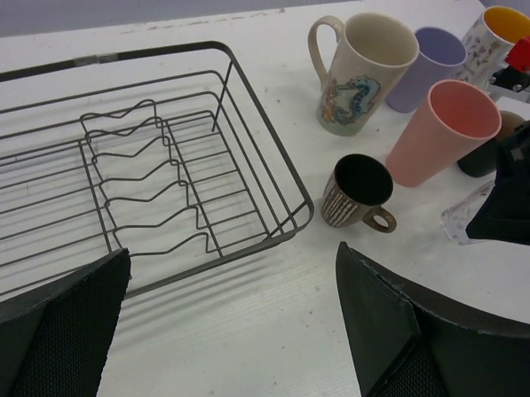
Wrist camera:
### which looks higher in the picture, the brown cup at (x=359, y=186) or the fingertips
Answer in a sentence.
In the picture, the brown cup at (x=359, y=186) appears higher than the fingertips.

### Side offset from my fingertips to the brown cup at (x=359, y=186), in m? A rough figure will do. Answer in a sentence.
I'd say 0.14 meters right.

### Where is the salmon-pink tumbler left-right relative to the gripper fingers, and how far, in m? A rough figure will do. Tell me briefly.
0.27 meters right or so.

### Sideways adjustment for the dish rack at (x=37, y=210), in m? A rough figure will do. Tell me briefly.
About 0.24 meters left.

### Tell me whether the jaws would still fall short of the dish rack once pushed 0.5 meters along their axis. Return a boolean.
false

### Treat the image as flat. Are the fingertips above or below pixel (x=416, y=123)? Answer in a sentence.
In the image, the fingertips are below pixel (x=416, y=123).

